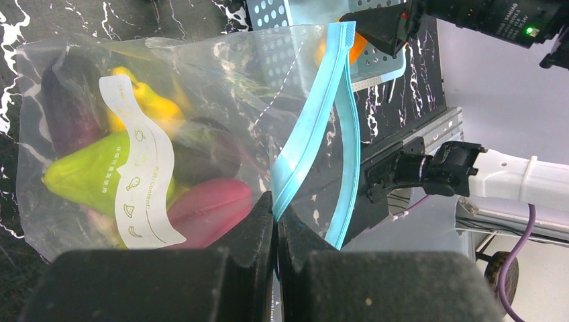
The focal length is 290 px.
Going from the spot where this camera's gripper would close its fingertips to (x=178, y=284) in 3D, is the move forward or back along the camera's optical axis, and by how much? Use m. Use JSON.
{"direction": "back", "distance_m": 0.118}

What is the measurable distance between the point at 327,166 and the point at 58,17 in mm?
376

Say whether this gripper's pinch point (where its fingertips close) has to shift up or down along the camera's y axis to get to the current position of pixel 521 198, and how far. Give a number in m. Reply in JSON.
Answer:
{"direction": "down", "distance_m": 0.032}

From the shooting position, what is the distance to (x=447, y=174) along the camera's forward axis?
0.462 meters

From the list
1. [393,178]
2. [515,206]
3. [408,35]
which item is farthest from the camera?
[515,206]

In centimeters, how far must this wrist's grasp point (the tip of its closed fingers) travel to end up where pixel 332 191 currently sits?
35.1

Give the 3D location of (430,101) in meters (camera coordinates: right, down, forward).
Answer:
(0.342, -0.141, 0.652)

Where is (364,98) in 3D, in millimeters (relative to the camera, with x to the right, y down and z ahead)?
(149, -114, 509)

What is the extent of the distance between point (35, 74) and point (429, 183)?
0.535 metres

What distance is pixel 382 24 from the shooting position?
0.351 m

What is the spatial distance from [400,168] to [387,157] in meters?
0.034

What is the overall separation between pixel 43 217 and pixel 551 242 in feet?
3.066

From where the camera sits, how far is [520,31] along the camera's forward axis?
27.1cm

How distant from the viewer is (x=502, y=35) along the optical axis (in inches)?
11.06

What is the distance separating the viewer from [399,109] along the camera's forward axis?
1.904ft

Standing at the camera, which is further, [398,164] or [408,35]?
[398,164]

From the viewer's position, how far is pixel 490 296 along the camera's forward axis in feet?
0.099

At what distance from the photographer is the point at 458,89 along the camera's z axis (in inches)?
27.89

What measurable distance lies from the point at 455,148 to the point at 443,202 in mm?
309

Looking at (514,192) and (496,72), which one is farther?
(496,72)

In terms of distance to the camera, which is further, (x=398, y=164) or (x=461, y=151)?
(x=398, y=164)

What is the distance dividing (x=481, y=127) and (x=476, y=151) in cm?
31.8

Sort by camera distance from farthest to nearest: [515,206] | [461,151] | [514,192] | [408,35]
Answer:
[515,206]
[461,151]
[514,192]
[408,35]

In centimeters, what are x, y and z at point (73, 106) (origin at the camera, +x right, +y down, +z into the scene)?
(-16.9, -4.7, 23.6)

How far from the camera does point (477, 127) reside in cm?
71.2

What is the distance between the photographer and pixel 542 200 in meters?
0.386

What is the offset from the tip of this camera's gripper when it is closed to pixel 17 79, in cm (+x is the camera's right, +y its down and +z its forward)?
(-21.8, -8.9, 9.2)
